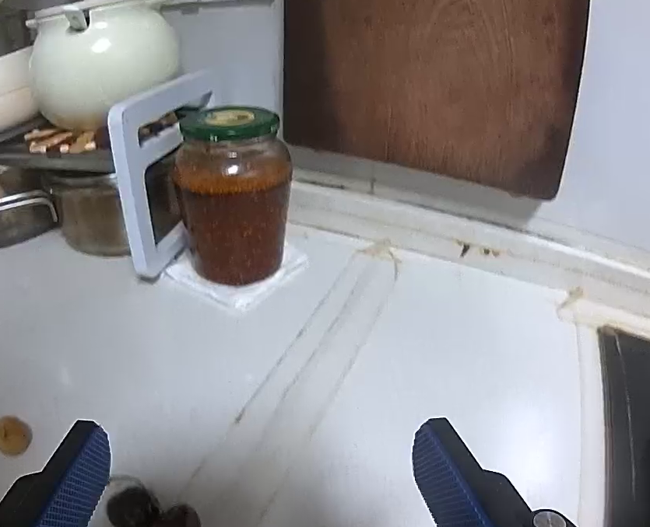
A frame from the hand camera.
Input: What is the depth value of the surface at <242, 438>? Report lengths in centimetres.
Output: 28.7
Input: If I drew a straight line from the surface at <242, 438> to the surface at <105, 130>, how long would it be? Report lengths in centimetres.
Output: 30.5
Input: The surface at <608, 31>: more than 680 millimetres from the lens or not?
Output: no
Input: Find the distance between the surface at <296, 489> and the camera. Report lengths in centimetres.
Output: 25.7
